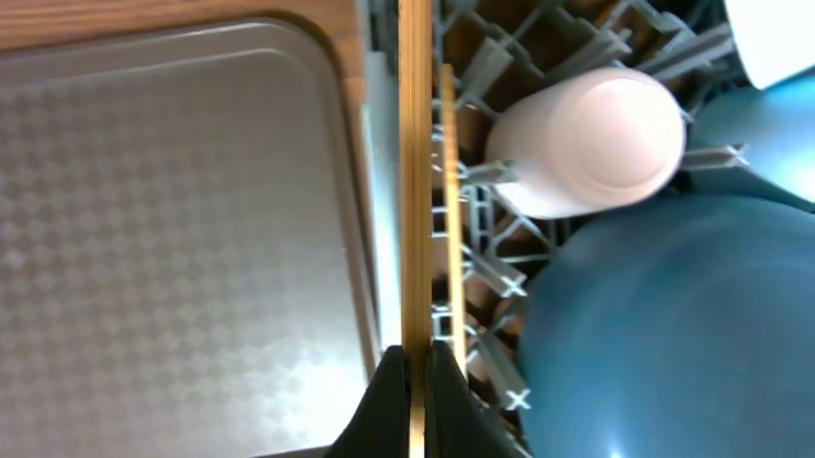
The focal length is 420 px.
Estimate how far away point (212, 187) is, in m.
0.271
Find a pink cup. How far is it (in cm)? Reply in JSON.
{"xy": [586, 121], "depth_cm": 16.6}
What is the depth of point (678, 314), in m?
0.173
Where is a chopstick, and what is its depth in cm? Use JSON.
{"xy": [414, 166], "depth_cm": 8.8}
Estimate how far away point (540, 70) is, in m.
0.264
